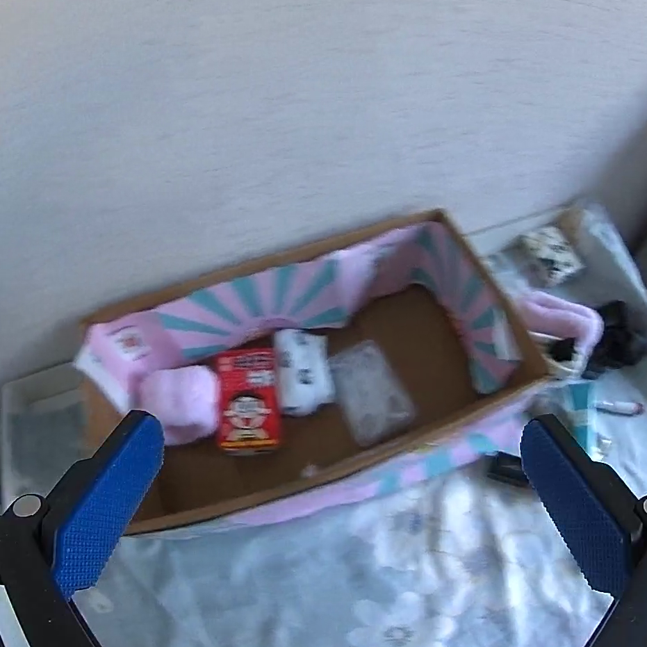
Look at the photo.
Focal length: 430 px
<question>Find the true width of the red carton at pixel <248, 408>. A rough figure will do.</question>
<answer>Something like 5 cm.</answer>
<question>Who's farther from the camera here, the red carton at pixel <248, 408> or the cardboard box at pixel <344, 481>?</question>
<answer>The red carton lies farther out.</answer>
